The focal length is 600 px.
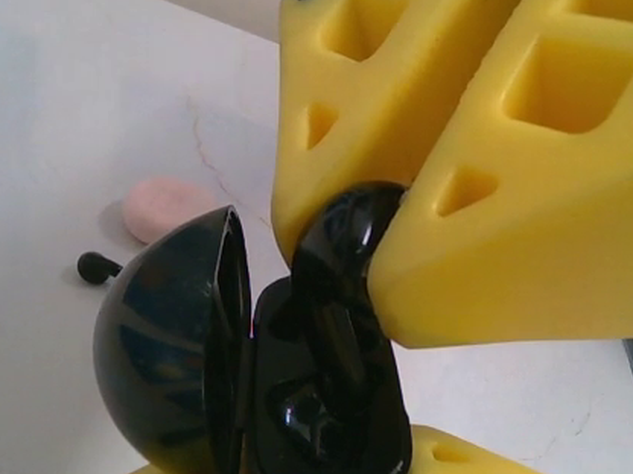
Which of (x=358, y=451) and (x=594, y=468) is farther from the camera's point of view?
(x=594, y=468)

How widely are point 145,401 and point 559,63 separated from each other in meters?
0.06

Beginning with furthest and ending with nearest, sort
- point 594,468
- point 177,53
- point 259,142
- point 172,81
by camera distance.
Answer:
point 177,53
point 172,81
point 259,142
point 594,468

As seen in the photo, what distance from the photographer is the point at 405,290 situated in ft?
0.21

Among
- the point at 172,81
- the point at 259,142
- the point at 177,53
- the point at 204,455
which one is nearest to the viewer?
the point at 204,455

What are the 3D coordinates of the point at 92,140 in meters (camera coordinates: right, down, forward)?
(-0.138, -0.059, 0.369)

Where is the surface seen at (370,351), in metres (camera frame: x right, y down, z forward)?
(0.007, 0.015, 0.079)

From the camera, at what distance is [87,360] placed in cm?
24.2

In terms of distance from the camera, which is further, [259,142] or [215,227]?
[259,142]

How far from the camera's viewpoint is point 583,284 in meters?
0.06

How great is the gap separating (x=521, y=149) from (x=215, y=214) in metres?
0.04

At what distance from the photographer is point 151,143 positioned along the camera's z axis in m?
0.39

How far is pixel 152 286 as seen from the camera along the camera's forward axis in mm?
71

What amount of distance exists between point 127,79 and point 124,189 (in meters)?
0.14

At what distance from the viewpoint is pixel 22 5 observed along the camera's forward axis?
49.8 centimetres

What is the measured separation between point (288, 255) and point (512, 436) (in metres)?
0.24

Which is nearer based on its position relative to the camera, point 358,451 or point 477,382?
point 358,451

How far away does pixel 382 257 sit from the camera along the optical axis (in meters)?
0.07

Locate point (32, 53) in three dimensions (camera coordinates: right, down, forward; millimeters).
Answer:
(-207, -134, 436)

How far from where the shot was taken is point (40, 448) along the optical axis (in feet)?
0.68

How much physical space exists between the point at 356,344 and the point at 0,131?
0.34 meters

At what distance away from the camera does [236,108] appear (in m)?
0.47
